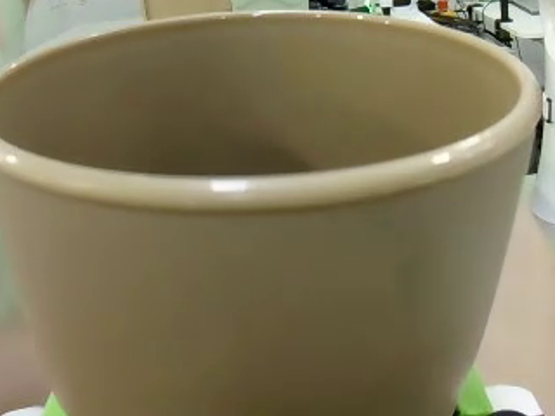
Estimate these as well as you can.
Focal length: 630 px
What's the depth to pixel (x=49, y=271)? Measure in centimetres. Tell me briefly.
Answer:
Pixel (x=49, y=271) is at a depth of 6.8 centimetres.
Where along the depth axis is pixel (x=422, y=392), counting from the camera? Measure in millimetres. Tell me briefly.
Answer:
Measured from the camera, pixel (x=422, y=392) is 81 millimetres away.
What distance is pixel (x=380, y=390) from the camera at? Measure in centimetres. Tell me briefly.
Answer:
Pixel (x=380, y=390) is at a depth of 7.5 centimetres.
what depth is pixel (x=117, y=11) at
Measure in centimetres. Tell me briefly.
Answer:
From the lens, pixel (x=117, y=11) is about 322.5 centimetres away.
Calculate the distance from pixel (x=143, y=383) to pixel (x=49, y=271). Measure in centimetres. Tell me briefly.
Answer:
Between pixel (x=143, y=383) and pixel (x=49, y=271), the distance is 1.8 centimetres.
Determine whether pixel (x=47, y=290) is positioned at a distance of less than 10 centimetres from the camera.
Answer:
Yes
